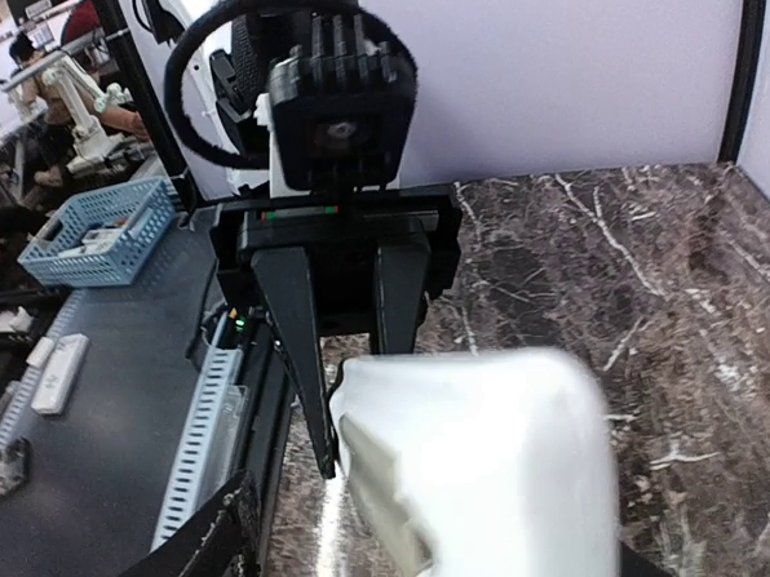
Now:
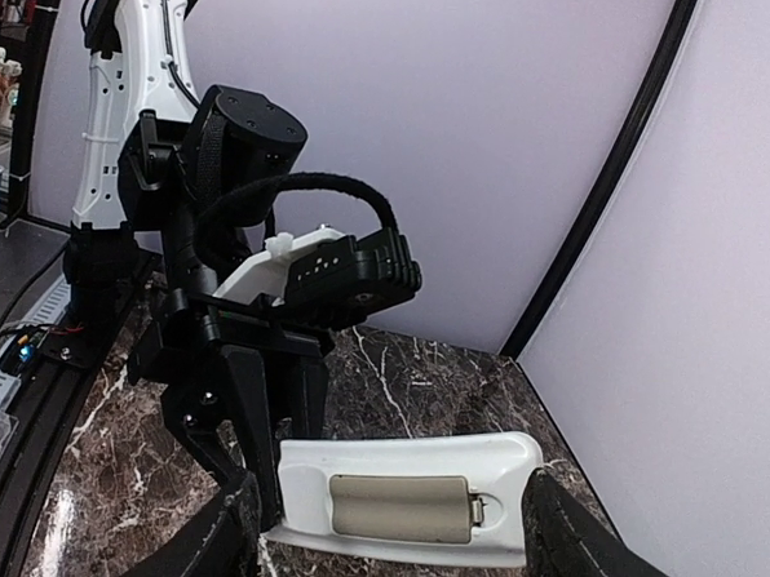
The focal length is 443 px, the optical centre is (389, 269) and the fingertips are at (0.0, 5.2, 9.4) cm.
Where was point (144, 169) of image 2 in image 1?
[234, 104]
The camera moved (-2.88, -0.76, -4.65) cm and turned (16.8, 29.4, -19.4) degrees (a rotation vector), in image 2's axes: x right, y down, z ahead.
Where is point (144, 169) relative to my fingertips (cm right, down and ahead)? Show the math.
Match in image 1: (234, 104)
Lens distortion: too large to triangulate
Depth by eye ≈ 25.5 cm
Right of the camera ≈ -16.1 cm
Down from the camera ≈ -6.6 cm
From the fingertips = (right, down, depth) - fingertips = (-16.1, -6.6, 25.5) - (0.0, 5.2, 9.4) = (-16.1, -11.8, 16.1) cm
If I closed now, would that point be between the fingertips? no
